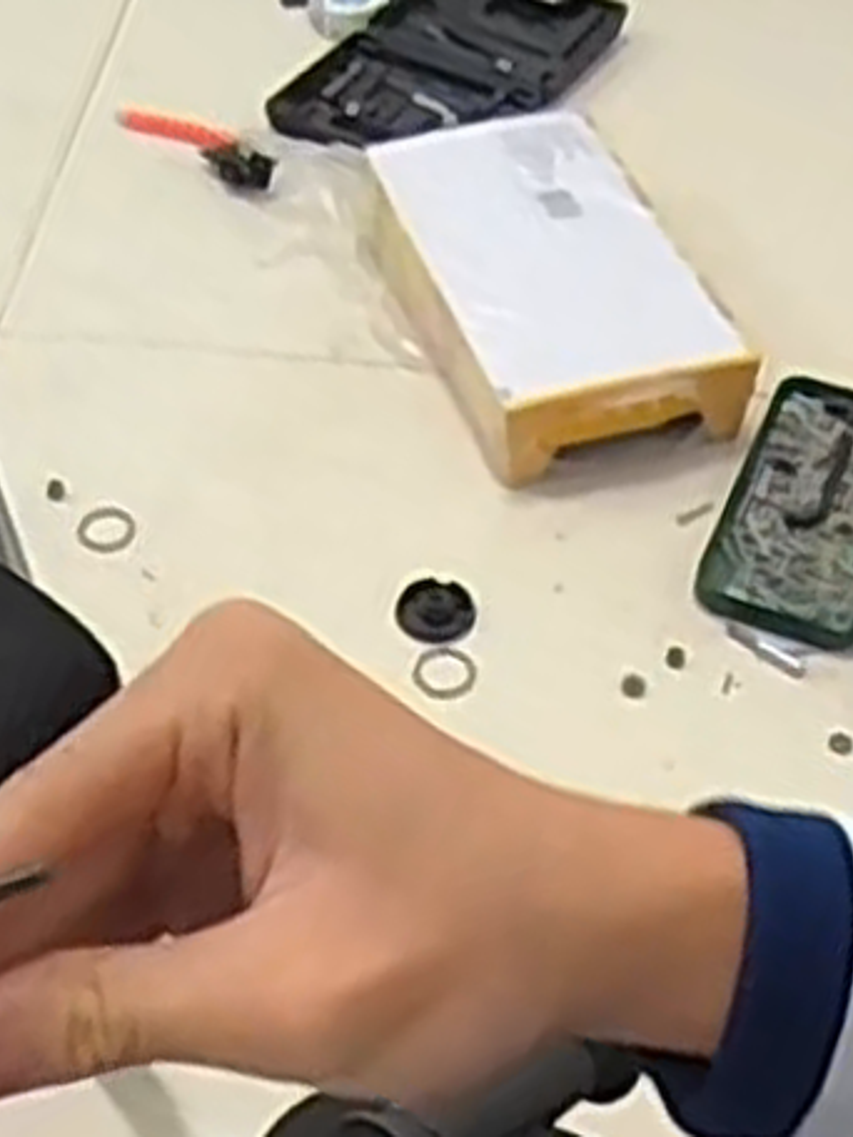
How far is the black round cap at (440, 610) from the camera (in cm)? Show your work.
Edges: (394, 610), (476, 610)
True size across the view ~ 5.9 cm
Size in the image = 476 - 394 = 82 px
Focal length ~ 1770 px
Distance from the camera = focal length * true size / size in the image = 1770 * 5.9 / 82 = 127.4 cm
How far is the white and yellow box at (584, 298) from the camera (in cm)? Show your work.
Edges: (366, 153), (736, 431)
True size across the view ~ 37.5 cm
Size in the image = sqrt((736 - 366)**2 + (431 - 153)**2) = 463 px
Distance from the camera = focal length * true size / size in the image = 1770 * 37.5 / 463 = 143.4 cm
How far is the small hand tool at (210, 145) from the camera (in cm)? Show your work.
Edges: (123, 109), (269, 189)
True size across the view ~ 15.3 cm
Size in the image = sqrt((269 - 123)**2 + (189 - 109)**2) = 166 px
Distance from the camera = focal length * true size / size in the image = 1770 * 15.3 / 166 = 163.1 cm
